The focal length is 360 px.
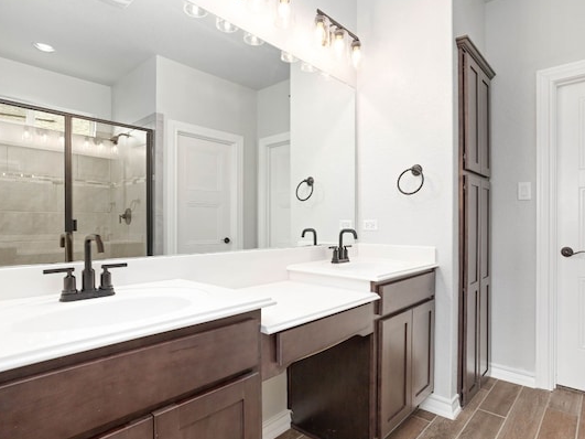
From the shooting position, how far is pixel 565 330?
2.29 metres

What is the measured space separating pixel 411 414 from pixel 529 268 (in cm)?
125

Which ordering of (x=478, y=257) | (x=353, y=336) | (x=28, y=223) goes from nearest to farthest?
1. (x=28, y=223)
2. (x=353, y=336)
3. (x=478, y=257)

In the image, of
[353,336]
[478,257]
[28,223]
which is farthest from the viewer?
[478,257]

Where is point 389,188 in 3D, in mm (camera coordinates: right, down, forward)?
(610, -196, 2251)

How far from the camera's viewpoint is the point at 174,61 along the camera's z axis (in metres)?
1.53

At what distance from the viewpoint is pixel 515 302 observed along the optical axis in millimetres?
2419

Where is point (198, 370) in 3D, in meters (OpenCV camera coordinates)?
(-0.23, 0.38, 0.91)

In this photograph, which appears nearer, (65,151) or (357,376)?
(65,151)

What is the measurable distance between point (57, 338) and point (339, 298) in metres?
1.01

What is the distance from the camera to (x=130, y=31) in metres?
1.40

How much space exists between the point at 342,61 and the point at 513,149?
4.32 ft

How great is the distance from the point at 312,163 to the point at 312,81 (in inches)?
19.1

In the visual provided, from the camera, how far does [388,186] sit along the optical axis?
226cm

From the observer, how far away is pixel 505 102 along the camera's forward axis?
2481mm

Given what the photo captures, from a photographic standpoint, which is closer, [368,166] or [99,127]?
[99,127]

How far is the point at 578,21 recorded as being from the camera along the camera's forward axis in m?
2.22

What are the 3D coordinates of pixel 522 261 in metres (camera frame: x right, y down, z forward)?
(1.56, 0.29, 2.39)

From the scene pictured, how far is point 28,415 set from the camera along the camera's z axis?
68 centimetres

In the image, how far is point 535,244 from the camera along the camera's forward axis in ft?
7.65

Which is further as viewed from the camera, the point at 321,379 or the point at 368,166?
the point at 368,166

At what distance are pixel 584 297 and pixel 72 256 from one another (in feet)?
9.18

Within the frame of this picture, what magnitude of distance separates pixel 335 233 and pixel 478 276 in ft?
3.12
